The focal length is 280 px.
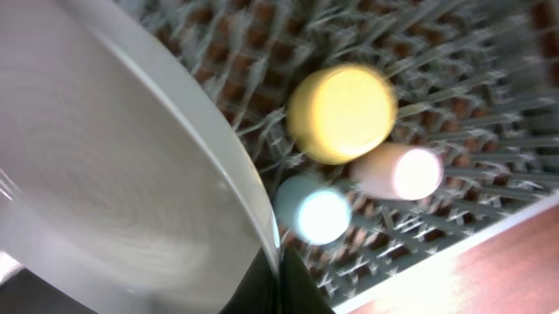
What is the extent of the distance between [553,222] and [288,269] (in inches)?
23.29

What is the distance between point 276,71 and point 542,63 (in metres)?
0.36

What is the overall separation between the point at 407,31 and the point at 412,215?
0.862 feet

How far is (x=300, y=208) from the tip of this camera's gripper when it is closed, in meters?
0.19

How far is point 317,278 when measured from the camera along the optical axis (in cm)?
38.2

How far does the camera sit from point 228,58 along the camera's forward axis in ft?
1.20

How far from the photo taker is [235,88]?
0.37 m

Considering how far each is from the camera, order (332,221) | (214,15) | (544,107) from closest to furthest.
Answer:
(332,221) → (214,15) → (544,107)

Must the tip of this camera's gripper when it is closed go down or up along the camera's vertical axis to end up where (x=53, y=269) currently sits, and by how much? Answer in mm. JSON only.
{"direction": "down", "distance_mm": 28}

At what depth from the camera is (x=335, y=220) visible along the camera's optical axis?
0.943ft

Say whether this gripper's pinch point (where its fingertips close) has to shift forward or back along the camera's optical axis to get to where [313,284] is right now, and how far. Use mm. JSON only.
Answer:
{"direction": "back", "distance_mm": 28}

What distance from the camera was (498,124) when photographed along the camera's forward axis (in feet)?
1.39

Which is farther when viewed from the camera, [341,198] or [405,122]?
[405,122]

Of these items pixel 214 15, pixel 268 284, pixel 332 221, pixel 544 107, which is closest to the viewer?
pixel 268 284

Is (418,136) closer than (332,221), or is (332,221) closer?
(332,221)

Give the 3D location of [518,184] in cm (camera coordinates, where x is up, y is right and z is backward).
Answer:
(-4.3, 36.6, -42.6)

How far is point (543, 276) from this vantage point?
45.5 cm

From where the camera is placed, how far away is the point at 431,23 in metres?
0.40

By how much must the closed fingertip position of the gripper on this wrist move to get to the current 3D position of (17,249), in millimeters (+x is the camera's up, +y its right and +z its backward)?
(-15, -139, -56)

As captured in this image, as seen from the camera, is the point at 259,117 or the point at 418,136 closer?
the point at 259,117

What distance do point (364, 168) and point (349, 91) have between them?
0.10 metres

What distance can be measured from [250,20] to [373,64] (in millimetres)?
177

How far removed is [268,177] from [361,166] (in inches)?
4.66

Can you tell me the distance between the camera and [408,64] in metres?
0.40

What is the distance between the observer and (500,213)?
41.8 centimetres

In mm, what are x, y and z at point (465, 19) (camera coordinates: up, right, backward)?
(200, 275, -410)

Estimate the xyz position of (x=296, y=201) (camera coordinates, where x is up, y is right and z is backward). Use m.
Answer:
(-0.046, 0.020, -0.294)
